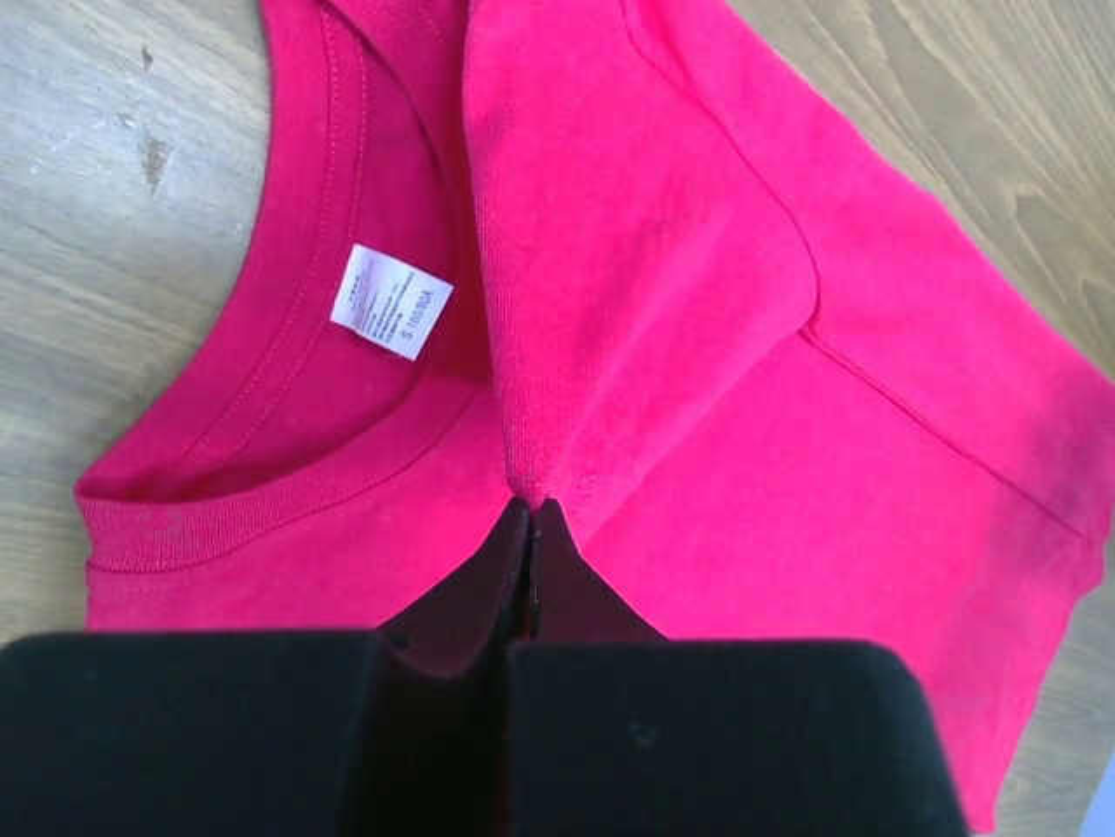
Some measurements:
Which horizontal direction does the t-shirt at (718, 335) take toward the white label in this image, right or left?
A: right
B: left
B
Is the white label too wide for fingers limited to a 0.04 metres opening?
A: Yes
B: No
B
